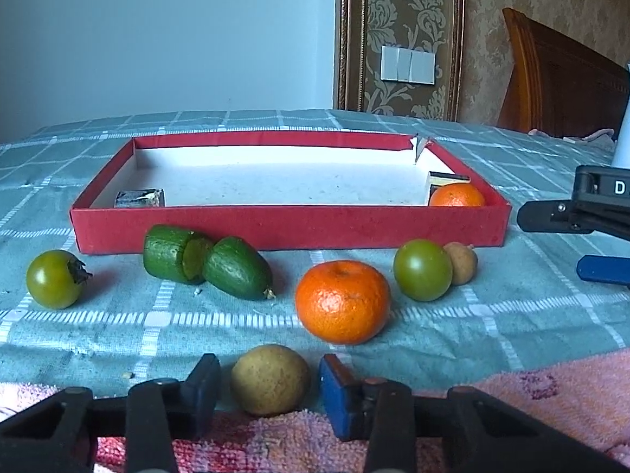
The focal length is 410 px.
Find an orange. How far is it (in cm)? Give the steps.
Pixel: (341, 300)
Endpoints: (295, 302), (390, 302)
Size in pixels = 390 - 295 = 95 px
Actual size: about 4.4 cm
Distance = focal length * actual size / size in pixels = 410 * 4.4 / 95 = 19.0 cm
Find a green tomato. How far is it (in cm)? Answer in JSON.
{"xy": [423, 265], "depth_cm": 20.4}
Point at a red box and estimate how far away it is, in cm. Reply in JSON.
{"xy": [357, 182], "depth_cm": 37.4}
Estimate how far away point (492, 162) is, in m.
0.483
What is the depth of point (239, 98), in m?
0.909
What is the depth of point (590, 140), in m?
1.136
